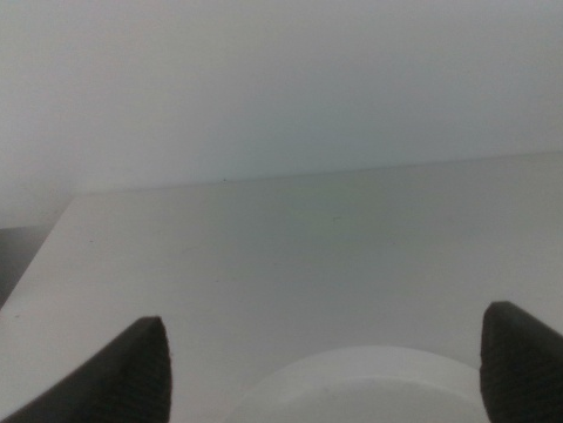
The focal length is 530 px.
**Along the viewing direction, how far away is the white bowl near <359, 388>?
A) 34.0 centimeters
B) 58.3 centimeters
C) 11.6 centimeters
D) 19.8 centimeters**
A

